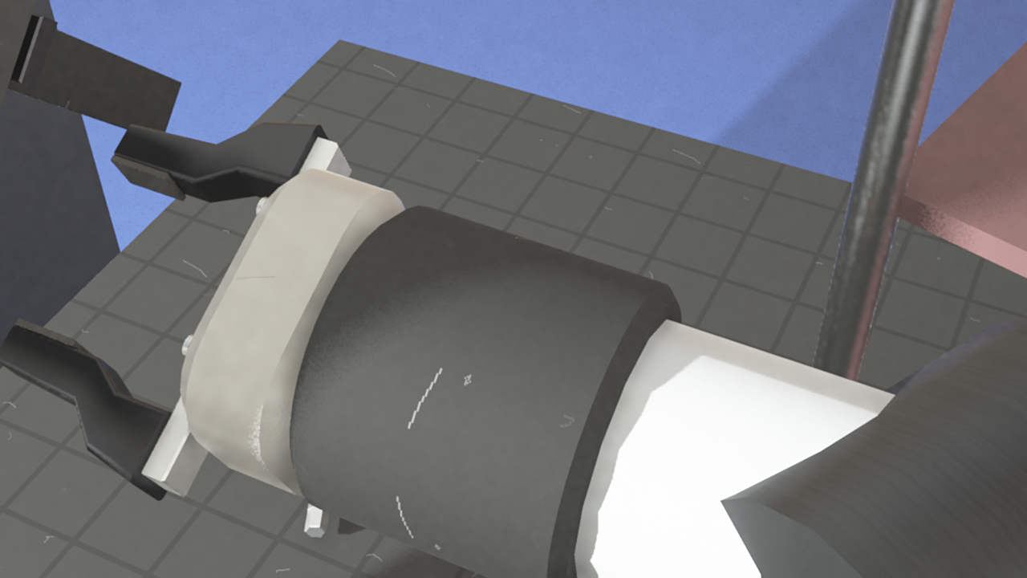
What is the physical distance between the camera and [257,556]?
0.56 meters

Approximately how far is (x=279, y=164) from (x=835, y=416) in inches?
5.49

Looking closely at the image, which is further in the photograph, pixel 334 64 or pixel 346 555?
pixel 334 64

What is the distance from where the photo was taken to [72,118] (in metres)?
1.02

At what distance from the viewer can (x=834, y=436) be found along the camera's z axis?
246 mm

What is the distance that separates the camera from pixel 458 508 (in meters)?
0.26

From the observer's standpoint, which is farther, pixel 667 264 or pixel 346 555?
pixel 667 264

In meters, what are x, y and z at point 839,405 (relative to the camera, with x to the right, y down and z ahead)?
(0.062, 0.022, 0.251)

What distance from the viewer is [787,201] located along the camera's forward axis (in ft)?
2.37

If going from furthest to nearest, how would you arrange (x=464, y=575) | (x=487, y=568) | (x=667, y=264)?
(x=667, y=264) > (x=464, y=575) > (x=487, y=568)

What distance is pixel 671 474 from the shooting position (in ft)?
0.81

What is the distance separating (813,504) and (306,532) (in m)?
0.36

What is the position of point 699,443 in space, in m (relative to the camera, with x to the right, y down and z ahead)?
(0.035, 0.029, 0.248)

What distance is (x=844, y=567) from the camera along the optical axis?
8.61 inches

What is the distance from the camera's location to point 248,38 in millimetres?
2439

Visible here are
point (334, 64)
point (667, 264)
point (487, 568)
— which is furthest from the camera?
point (334, 64)

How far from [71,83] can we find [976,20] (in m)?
2.35

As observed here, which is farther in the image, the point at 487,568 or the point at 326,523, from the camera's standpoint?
the point at 326,523

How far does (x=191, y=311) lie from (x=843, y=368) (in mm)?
394

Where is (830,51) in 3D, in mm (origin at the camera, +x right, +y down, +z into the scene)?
(571, -426, 2397)

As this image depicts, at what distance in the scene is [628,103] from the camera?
2289 millimetres

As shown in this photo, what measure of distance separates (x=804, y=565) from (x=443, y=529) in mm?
72

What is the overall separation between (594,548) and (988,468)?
0.07m
